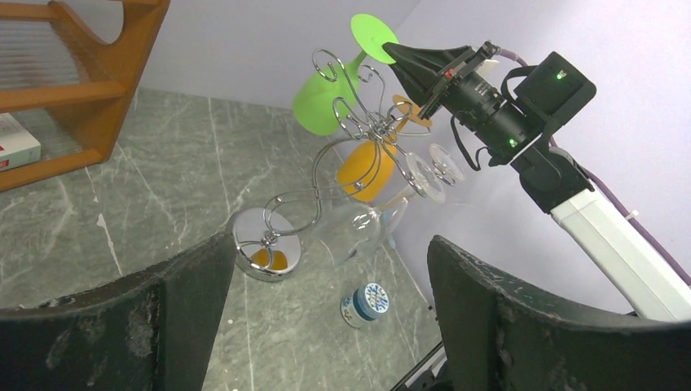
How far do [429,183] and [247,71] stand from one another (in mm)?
561

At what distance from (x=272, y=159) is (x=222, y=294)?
2.250ft

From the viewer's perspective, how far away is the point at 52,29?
44.3cm

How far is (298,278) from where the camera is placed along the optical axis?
64.7cm

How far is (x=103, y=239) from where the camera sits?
47.0 cm

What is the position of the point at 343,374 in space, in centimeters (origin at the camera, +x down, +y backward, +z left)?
(29.7, -58.9, 0.2)

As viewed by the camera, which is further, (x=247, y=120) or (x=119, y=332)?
(x=247, y=120)

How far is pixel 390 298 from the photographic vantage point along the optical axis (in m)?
0.78

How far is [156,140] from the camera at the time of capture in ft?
2.04

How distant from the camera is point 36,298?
39.1 cm

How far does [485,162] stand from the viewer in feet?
2.59

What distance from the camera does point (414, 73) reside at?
42.6 centimetres

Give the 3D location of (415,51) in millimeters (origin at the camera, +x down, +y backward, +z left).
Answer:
(-185, -443, -91)

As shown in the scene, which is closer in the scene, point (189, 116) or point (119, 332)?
point (119, 332)

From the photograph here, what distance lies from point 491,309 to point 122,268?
51.0cm

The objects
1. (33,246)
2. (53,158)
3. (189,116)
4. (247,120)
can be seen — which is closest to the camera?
(33,246)

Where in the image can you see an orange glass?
(367,171)

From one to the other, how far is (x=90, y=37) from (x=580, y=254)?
875 mm
